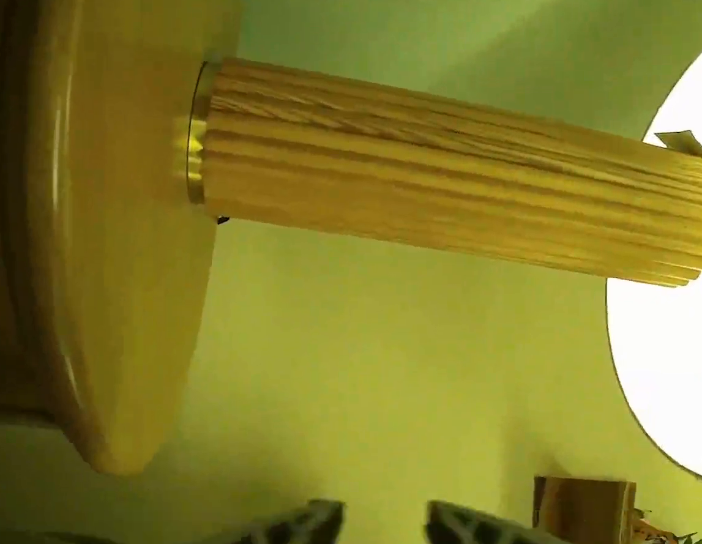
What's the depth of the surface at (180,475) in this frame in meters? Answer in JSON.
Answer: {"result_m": 1.12}
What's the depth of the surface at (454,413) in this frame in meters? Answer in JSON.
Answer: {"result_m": 1.26}
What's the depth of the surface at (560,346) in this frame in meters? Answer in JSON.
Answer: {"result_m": 1.35}
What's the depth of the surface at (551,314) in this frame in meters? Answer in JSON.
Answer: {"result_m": 1.37}
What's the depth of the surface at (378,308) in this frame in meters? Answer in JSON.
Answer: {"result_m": 1.30}
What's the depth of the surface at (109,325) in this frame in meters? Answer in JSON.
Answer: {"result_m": 0.29}
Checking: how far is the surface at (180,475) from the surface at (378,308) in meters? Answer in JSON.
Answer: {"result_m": 0.54}
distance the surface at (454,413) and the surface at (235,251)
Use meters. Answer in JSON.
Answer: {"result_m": 0.59}
